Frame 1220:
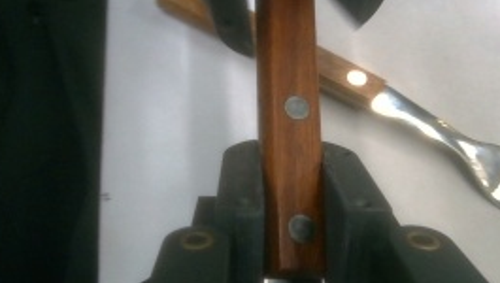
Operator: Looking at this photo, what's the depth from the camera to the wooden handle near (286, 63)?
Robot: About 84 mm.
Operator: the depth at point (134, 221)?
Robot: About 142 mm.
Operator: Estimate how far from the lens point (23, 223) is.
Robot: About 160 mm.
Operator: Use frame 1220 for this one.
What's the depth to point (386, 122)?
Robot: About 163 mm.
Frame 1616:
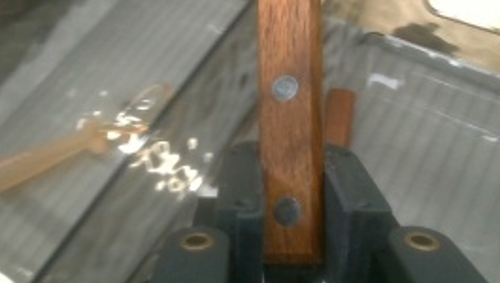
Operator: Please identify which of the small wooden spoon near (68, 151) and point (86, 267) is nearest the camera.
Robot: Point (86, 267).
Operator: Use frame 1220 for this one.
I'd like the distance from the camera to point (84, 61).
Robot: About 217 mm.
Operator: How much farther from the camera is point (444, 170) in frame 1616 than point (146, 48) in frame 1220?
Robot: 60 mm.
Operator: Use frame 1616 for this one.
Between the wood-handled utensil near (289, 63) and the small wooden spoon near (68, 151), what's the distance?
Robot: About 205 mm.
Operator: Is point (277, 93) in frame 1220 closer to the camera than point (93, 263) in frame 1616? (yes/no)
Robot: Yes.
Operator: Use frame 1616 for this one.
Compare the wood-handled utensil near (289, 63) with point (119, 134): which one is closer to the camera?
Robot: The wood-handled utensil near (289, 63).
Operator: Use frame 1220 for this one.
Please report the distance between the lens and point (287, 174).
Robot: About 77 mm.
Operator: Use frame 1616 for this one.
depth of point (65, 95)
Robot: About 285 mm.
